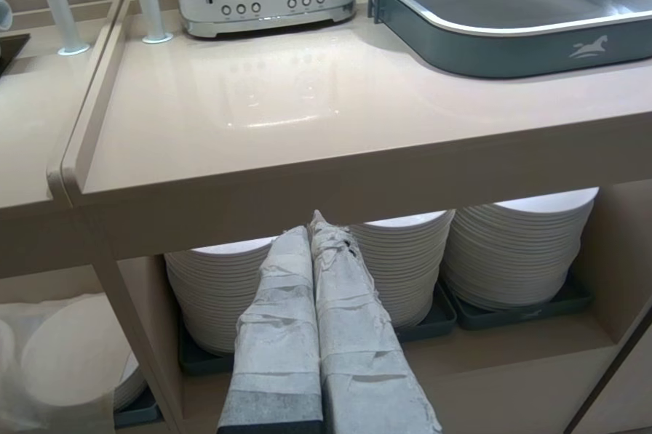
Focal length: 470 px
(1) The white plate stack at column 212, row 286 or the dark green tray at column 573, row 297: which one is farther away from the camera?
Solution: Probably the dark green tray.
